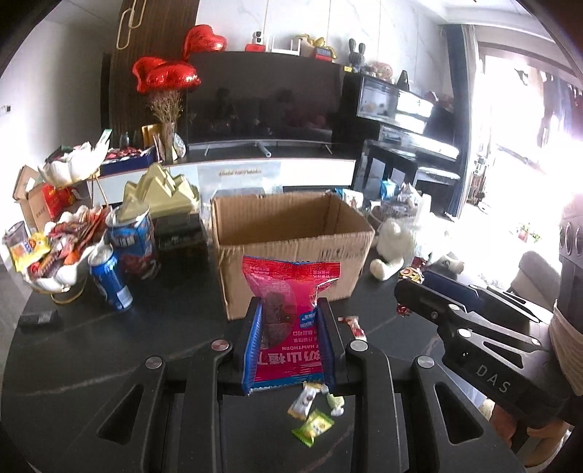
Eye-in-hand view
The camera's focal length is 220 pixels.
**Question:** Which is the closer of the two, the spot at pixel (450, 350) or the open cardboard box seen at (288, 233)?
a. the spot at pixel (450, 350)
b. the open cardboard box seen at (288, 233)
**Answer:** a

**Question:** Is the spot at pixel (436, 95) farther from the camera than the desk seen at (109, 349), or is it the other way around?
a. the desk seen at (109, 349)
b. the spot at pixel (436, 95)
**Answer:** b

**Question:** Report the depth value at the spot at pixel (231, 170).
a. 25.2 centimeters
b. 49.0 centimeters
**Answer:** b

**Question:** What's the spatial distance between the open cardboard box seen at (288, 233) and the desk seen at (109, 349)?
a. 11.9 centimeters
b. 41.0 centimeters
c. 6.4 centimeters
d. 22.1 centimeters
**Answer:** b

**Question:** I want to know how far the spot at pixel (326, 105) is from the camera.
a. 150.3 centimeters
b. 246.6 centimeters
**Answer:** a

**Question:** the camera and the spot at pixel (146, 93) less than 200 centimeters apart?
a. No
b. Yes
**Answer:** b

